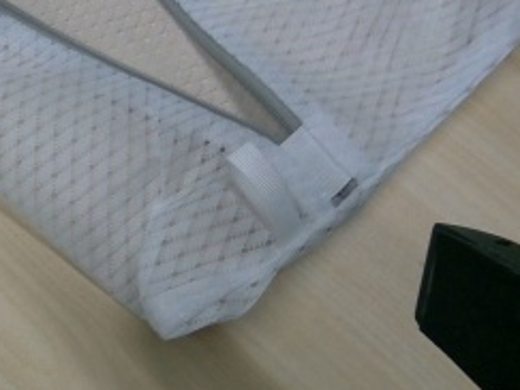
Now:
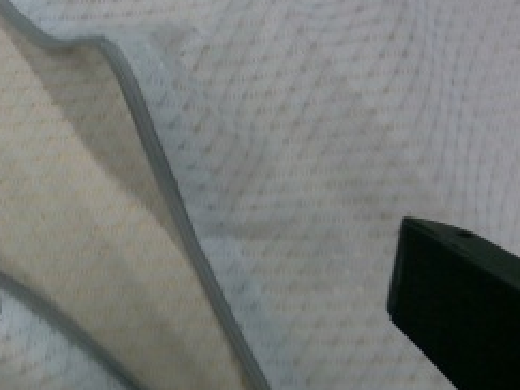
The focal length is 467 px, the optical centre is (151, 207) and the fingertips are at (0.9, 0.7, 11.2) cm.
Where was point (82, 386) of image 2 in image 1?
[65, 66]
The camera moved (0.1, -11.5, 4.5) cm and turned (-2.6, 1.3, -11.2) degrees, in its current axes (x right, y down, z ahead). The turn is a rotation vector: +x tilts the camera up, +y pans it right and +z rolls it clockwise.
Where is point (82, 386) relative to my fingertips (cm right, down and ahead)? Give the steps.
In image 1: (65, 66)
Lens distortion: small
Corrected for the turn = (65, 66) rotated by (2.6, -1.3, 11.2) degrees = (84, 27)
Disparity in y = 27 - 386 = -359 px
Pixels from centre = 27 - 207 = -180 px
Depth = (focal length · move down - pixels from centre · move ahead) / disparity = (467 · (-11.5) - (-180) · 4.5) / (-359) = (-5370.5 - (-810)) / (-359) = -4560.5 / (-359) = 12.7 cm
Right of the camera = (x - centre x) · depth / focal length = (82 - 151) · 12.7 / 467 = -1.9 cm
Down from the camera = (y - centre y) · depth / focal length = (386 - 207) · 12.7 / 467 = 4.9 cm
From the fingertips = (right, down, depth) - fingertips = (-1.9, 4.9, 12.7) - (0.9, 0.7, 11.2) = (-2.8, 4.2, 1.5) cm
If I closed now, would that point be between the fingertips? no
